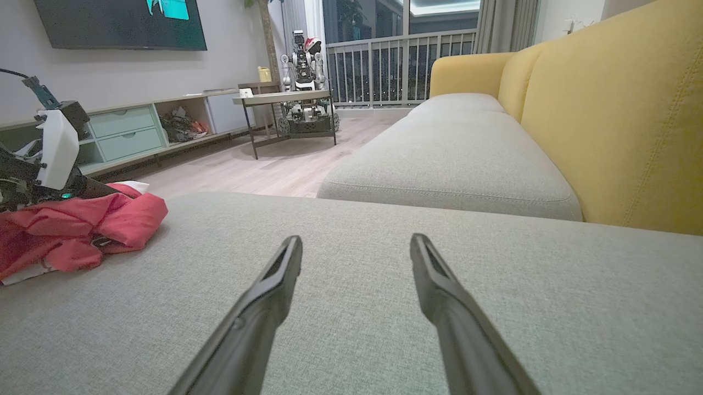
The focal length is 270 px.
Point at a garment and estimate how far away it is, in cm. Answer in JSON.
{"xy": [52, 229], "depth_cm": 26.8}
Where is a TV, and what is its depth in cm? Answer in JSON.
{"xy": [86, 23], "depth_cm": 155.8}
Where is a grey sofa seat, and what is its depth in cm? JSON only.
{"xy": [586, 289], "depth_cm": 21.5}
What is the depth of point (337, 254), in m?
0.281
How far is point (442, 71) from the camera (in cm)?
227.6
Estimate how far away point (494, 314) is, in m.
0.199
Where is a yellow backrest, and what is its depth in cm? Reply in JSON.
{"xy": [613, 110], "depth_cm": 44.9}
